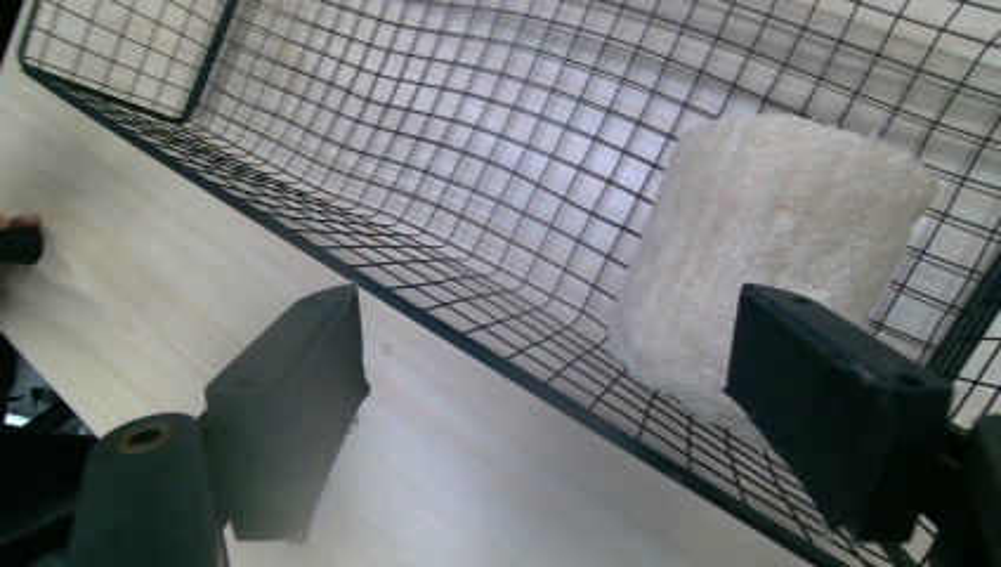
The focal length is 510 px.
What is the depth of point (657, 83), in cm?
19.7
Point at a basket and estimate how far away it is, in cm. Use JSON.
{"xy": [440, 135], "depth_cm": 23.3}
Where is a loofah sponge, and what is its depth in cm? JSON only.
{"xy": [794, 199], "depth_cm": 12.2}
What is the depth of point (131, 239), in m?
0.310
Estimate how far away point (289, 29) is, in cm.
27.0
